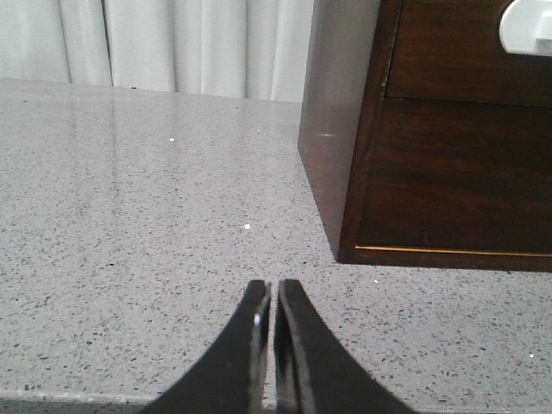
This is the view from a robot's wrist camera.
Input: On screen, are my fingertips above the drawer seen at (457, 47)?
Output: no
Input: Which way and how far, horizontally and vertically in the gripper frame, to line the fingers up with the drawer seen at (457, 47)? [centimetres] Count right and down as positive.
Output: [+10.3, -6.2]
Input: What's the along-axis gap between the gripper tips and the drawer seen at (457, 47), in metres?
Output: 0.153
